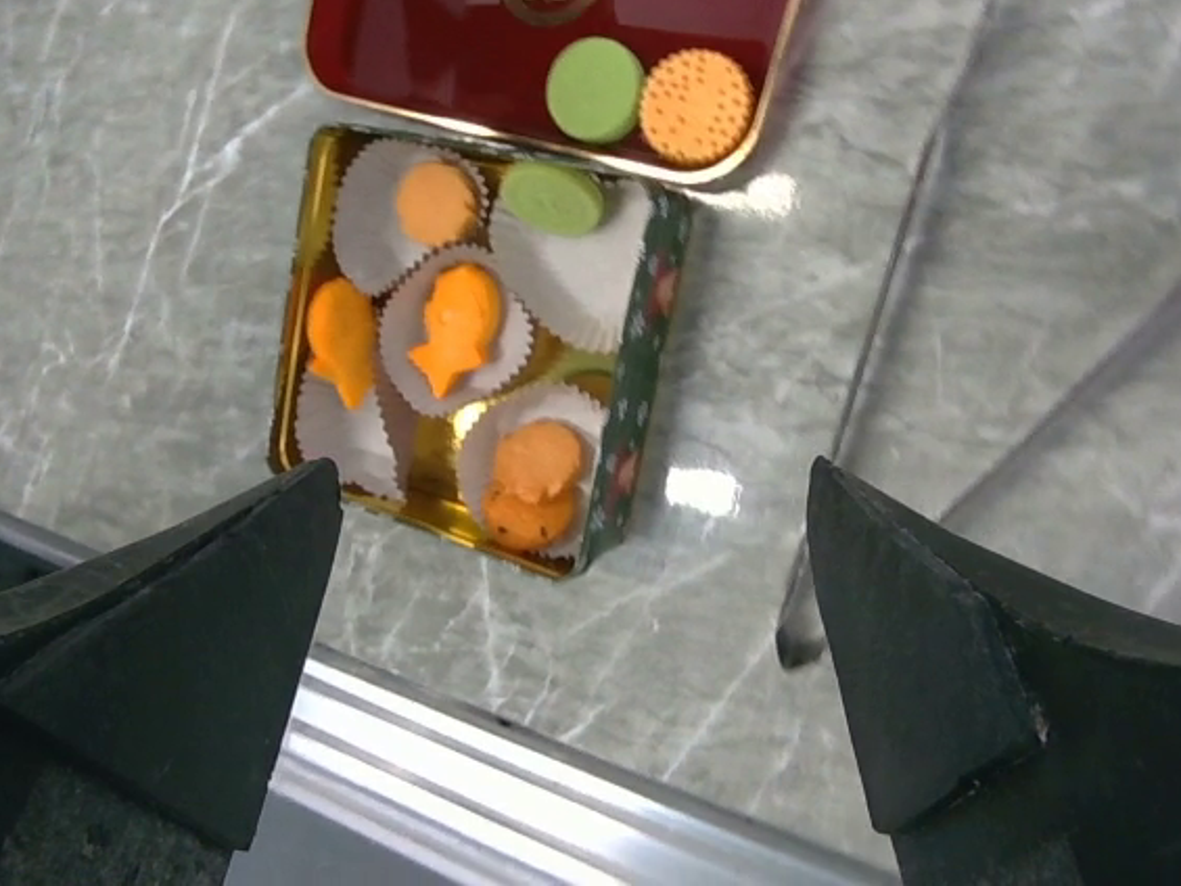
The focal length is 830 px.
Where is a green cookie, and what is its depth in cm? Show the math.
Location: (596, 76)
Edge pixels: (585, 140), (602, 39)
Span in pixels = sqrt((602 - 585)**2 + (140 - 39)**2) = 102 px
Physical span ~ 4.4 cm
Depth = focal length * physical span / span in pixels = 830 * 4.4 / 102 = 35.8 cm
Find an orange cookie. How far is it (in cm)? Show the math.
Location: (699, 92)
Edge pixels: (682, 163), (710, 51)
Span in pixels = sqrt((710 - 682)**2 + (163 - 51)**2) = 115 px
Physical span ~ 4.6 cm
Depth = focal length * physical span / span in pixels = 830 * 4.6 / 115 = 33.2 cm
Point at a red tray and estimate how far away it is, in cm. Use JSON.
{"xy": [417, 34], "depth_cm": 40.3}
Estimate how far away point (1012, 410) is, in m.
0.317
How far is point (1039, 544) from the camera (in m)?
0.316
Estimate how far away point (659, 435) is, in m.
0.373
